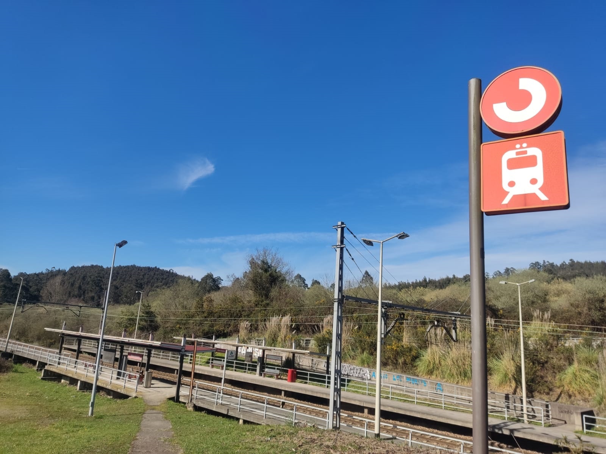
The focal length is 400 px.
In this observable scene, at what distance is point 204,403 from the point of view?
21438 millimetres

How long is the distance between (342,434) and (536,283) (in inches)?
1568

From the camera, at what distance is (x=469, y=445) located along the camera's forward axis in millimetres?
15586

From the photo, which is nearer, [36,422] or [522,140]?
[522,140]

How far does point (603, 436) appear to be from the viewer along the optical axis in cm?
1919

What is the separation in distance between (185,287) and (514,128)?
238ft

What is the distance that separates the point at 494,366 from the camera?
2856 centimetres

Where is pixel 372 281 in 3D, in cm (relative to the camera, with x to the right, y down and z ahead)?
(949, 738, 5366)

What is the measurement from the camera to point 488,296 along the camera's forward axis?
42719mm

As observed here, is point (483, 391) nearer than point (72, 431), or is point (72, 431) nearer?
point (483, 391)

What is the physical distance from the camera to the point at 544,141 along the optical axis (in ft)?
11.6

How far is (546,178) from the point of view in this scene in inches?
136

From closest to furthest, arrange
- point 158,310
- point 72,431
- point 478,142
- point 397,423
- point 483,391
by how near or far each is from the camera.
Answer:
1. point 483,391
2. point 478,142
3. point 72,431
4. point 397,423
5. point 158,310

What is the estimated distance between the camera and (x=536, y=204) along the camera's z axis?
3.46 meters

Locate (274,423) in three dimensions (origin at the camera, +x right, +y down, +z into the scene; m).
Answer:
(-1.22, 8.33, 16.69)

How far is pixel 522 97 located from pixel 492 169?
77cm

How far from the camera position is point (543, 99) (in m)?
3.67

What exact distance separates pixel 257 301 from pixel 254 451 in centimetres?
4855

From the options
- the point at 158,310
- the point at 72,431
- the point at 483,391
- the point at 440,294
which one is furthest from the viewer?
the point at 158,310

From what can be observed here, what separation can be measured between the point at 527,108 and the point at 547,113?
19cm

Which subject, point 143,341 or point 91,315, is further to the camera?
point 91,315

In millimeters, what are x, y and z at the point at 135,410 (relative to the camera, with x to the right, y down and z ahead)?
(-8761, 9615, 20703)

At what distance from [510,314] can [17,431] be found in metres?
38.5
